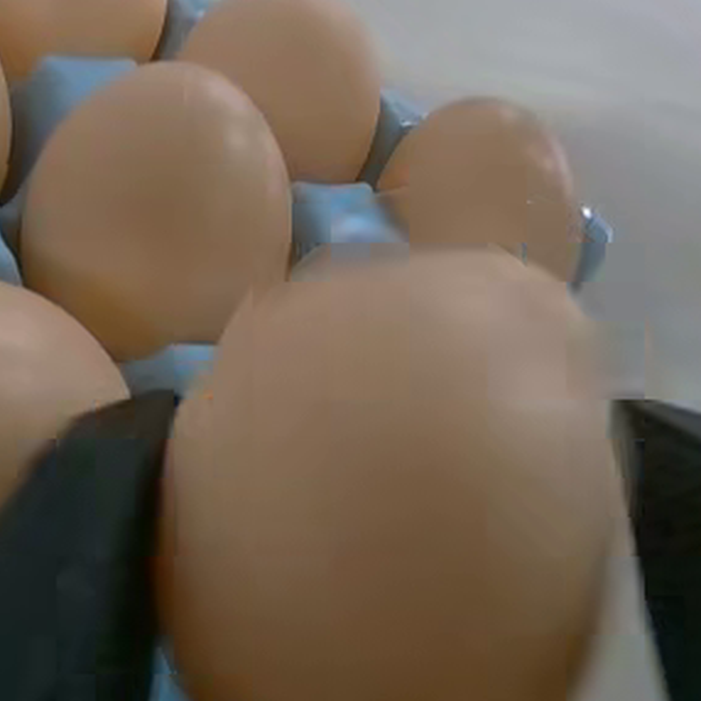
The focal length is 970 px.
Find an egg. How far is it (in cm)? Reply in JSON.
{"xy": [388, 520], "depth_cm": 7.3}
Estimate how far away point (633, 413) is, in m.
0.091
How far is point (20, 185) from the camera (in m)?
0.161
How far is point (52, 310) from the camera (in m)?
0.125
